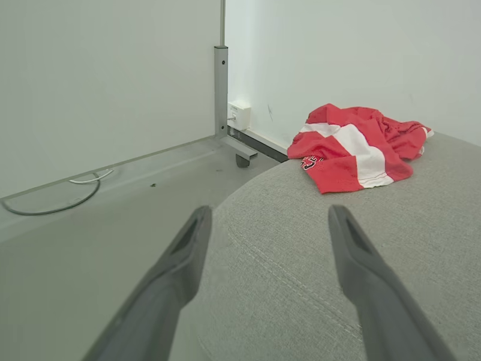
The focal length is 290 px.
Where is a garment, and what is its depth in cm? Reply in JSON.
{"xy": [352, 144], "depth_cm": 37.2}
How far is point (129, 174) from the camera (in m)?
0.856
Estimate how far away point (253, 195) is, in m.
0.338
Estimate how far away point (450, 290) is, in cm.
24.0
